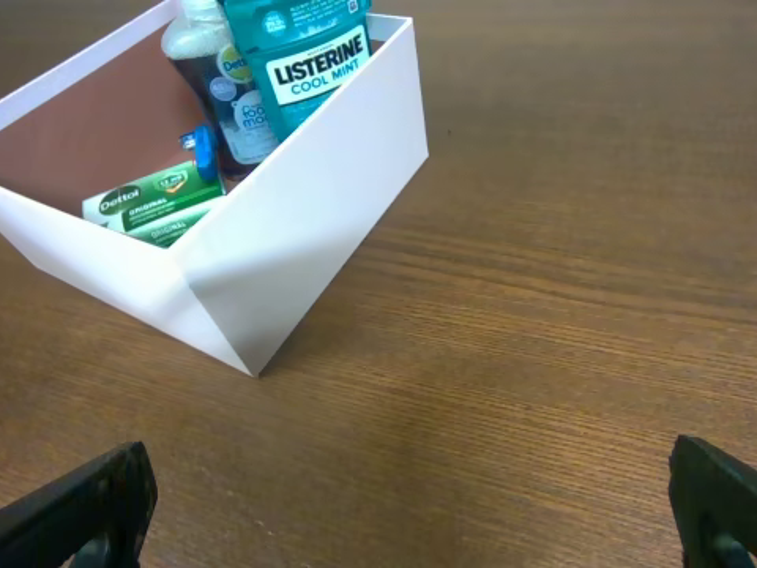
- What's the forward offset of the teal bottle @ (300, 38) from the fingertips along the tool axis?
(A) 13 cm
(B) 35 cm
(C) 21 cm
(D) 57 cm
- C
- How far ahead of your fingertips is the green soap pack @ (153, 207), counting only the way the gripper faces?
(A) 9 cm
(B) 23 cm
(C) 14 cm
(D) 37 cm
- B
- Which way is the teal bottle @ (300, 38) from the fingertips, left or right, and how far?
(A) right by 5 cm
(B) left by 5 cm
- B
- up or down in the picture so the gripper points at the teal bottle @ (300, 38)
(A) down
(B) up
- B
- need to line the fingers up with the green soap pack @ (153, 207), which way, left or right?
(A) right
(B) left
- B
